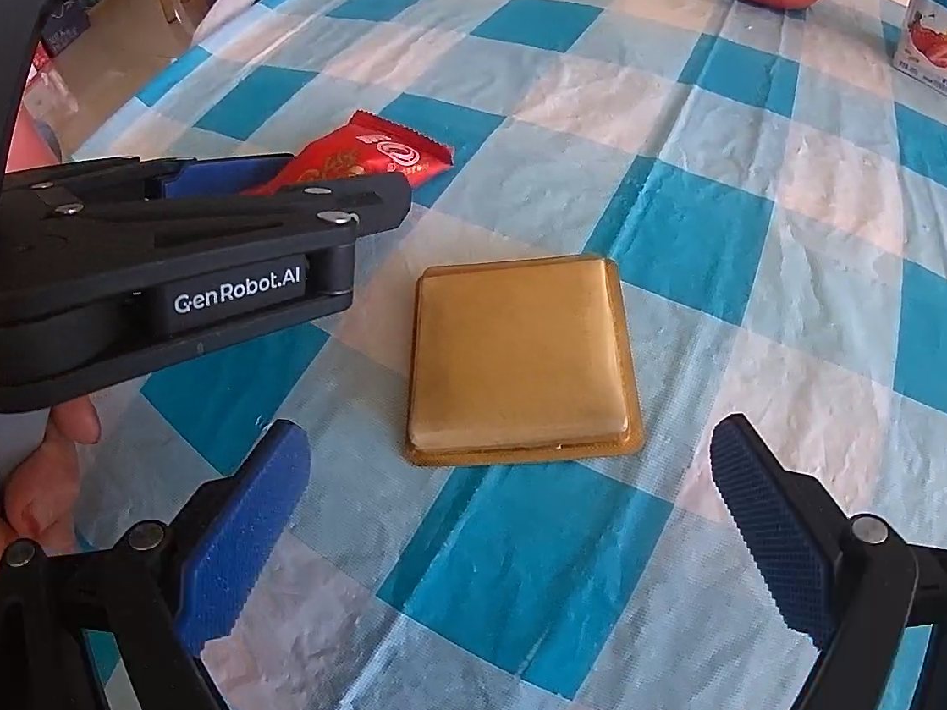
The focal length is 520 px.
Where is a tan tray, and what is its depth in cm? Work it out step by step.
Pixel: (522, 355)
Opposite edges: (410, 370), (631, 353)
Size in pixels = sqrt((631 - 410)^2 + (370 - 353)^2) = 222 px
Real size ≈ 6.2 cm
Depth = focal length * real size / size in pixels = 520 * 6.2 / 222 = 14.5 cm
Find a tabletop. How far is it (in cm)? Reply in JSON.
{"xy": [808, 245], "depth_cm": 16.6}
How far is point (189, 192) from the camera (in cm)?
15.2
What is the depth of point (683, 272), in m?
0.164
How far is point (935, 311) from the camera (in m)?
0.145
